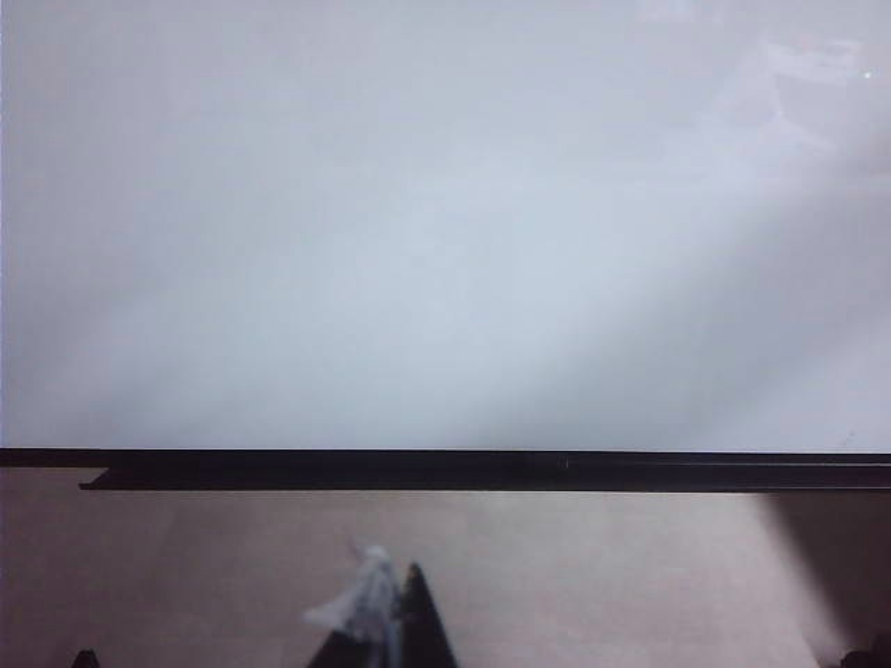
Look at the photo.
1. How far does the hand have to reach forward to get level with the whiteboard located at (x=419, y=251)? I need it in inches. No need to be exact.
12 inches more.
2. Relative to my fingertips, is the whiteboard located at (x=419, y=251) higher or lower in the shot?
In the shot, the whiteboard located at (x=419, y=251) appears higher than the fingertips.
